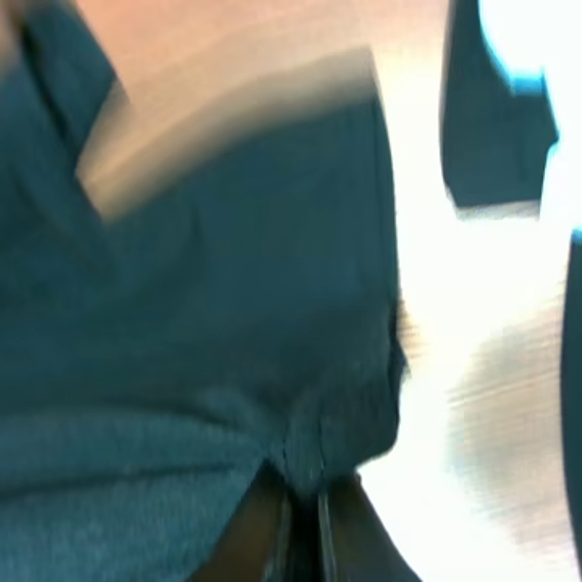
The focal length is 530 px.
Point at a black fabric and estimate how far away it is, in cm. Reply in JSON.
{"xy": [497, 122], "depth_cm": 34.2}
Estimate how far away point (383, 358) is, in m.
0.365
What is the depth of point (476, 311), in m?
0.355
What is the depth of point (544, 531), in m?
0.340
